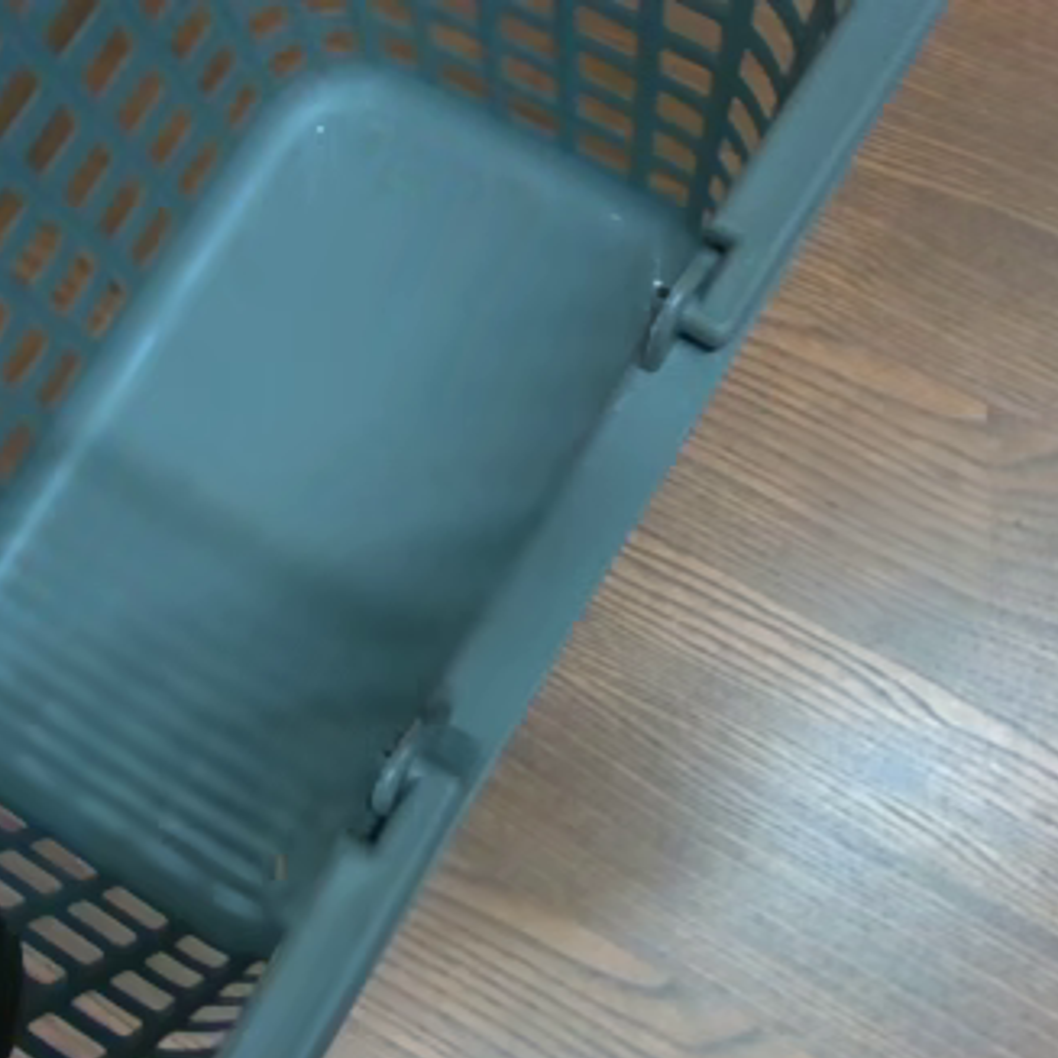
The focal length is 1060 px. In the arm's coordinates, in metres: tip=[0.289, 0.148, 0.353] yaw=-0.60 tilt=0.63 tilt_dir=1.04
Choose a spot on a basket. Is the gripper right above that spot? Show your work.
Basket: pixel (137, 341)
Spot straight below the gripper: (616, 808)
Gap right in the picture ≈ -0.215 m
Gap up in the picture ≈ 0.203 m
Picture right, in the arm's axes = (cos(yaw), sin(yaw)) = (cos(-0.60), sin(-0.60)) = (0.825, -0.565)
Picture up, in the arm's axes = (-sin(yaw), cos(yaw)) = (0.565, 0.825)
Move = gap right × picture right + gap up × picture up = -0.215 × (0.825, -0.565) + 0.203 × (0.565, 0.825) = (-0.063, 0.289) m
Goal = tip + move = (0.289, 0.148) + (-0.063, 0.289) = (0.226, 0.437) m
Length of the move = √((-0.063)² + 0.289²) = 0.296 m
Lined up (within 0.02 m)? 0.296 ≥ 0.02, so no
